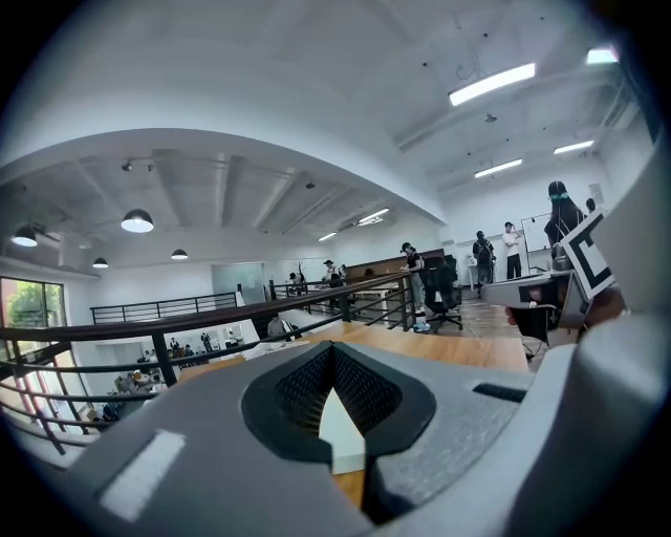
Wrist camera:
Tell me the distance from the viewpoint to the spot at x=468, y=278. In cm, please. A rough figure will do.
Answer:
Around 401 cm.
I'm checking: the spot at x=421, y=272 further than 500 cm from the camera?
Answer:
No.
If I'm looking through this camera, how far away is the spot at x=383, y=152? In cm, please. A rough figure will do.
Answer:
Around 217 cm.
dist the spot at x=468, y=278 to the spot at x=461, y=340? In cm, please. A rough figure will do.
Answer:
Around 503 cm.
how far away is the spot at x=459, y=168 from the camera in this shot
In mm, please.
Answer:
Around 3265 mm.
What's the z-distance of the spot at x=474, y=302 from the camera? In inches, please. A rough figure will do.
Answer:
Around 111 in.
